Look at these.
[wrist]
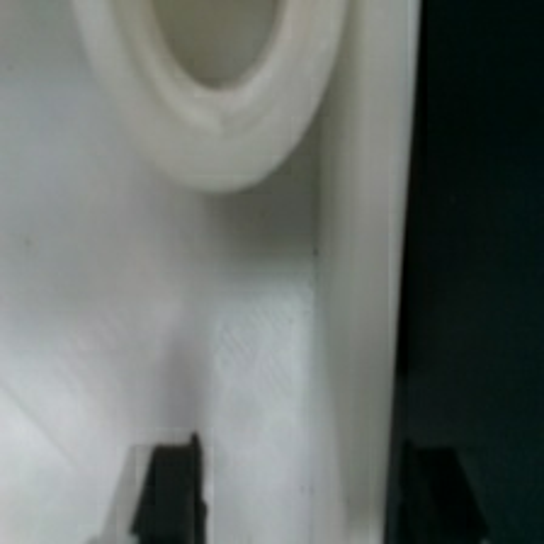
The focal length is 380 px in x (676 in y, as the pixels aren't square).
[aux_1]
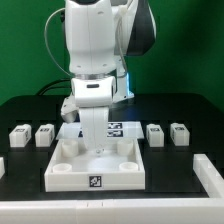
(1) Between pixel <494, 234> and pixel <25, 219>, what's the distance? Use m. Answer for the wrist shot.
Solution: 0.114m
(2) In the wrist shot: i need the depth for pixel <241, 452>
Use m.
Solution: 0.105m
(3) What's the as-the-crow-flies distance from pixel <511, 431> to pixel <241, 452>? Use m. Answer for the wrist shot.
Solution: 0.079m
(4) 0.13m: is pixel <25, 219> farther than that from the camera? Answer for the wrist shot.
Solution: No
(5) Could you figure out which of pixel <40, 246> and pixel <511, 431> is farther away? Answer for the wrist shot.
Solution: Pixel <511, 431>
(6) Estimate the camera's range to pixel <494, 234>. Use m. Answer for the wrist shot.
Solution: 0.100m
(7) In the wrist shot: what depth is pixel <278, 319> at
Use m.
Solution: 0.099m
